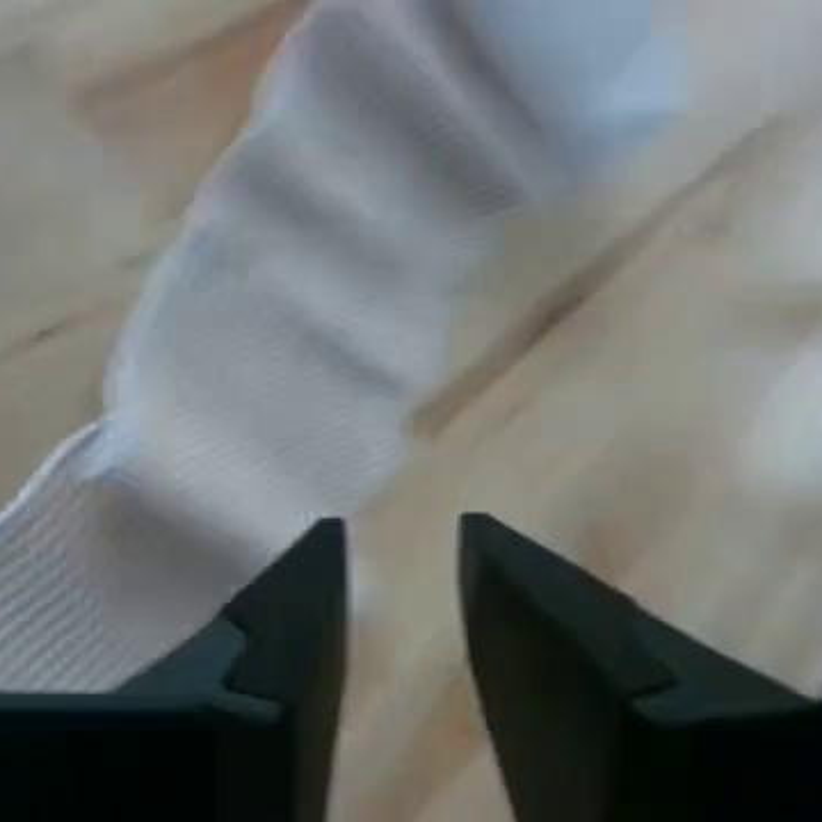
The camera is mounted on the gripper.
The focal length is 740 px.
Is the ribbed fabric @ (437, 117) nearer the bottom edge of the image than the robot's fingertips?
No.

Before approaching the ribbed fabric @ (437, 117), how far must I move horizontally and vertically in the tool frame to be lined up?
Right: 1.9 cm, then up: 6.3 cm.

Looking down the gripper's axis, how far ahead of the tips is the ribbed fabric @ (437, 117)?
12.0 cm.

